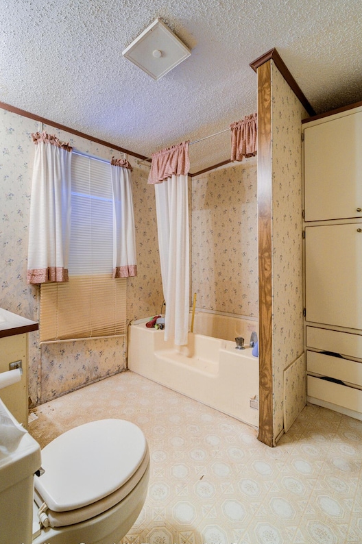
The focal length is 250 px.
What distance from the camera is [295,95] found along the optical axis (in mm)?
1831

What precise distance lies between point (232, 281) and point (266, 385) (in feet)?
5.04

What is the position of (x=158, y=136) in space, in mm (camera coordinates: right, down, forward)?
(-224, -1350, 2352)

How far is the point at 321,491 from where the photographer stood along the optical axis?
4.58 ft

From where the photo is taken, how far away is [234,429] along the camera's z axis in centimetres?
185

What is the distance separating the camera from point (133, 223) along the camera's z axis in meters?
2.57

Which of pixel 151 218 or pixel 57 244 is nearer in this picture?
pixel 57 244

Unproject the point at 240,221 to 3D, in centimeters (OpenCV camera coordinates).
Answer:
(69, -61, 293)

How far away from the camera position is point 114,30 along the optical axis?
1226 millimetres

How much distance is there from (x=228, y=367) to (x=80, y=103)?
234 centimetres

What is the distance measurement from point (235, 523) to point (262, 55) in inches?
96.5

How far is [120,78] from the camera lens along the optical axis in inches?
61.7

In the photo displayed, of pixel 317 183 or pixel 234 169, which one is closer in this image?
pixel 317 183

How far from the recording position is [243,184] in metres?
2.87

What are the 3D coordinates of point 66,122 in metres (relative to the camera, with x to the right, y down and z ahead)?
(-1.01, -1.33, 2.06)

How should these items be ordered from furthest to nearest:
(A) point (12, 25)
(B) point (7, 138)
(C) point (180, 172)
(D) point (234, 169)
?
1. (D) point (234, 169)
2. (C) point (180, 172)
3. (B) point (7, 138)
4. (A) point (12, 25)

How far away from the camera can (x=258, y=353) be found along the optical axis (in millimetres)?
1794

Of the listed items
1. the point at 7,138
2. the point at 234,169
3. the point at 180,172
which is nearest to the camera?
the point at 7,138

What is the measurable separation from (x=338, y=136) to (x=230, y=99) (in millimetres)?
867

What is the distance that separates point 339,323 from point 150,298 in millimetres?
1876

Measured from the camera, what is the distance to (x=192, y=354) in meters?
2.52

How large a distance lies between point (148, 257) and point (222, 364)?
1.50 m

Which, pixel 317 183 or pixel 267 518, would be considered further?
pixel 317 183
